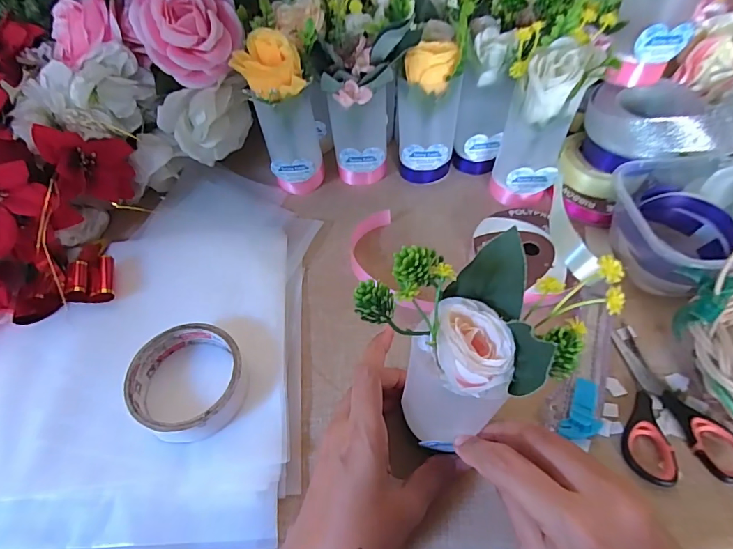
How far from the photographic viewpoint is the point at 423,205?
1.469 feet

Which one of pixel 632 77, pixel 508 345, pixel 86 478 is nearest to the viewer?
pixel 508 345

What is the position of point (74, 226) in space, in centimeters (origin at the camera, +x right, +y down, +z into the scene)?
(-29.3, -4.8, 40.1)

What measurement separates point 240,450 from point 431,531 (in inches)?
5.34

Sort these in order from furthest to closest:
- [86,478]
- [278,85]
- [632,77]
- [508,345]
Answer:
1. [632,77]
2. [278,85]
3. [86,478]
4. [508,345]

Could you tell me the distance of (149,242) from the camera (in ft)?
1.340

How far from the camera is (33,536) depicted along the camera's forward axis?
0.864 ft

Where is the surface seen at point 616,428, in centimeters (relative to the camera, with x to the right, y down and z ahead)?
(17.0, 10.6, 31.2)

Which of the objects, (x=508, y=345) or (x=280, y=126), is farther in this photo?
(x=280, y=126)

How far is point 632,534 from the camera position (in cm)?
19.1

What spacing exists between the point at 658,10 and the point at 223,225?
41.7 centimetres

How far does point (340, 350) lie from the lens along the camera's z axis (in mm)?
353

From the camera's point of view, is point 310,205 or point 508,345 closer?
point 508,345

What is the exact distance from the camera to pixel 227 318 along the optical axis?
352mm

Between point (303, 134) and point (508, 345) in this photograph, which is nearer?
point (508, 345)

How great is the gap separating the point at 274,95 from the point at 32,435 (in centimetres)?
33.2

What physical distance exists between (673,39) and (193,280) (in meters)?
0.455

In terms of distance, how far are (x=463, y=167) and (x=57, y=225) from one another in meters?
0.421

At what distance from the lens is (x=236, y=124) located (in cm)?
43.3

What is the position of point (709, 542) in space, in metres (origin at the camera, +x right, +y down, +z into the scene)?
(0.206, 0.163, 0.279)

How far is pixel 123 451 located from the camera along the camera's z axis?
0.947 ft

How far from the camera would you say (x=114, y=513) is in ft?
0.873

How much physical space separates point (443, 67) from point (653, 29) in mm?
167
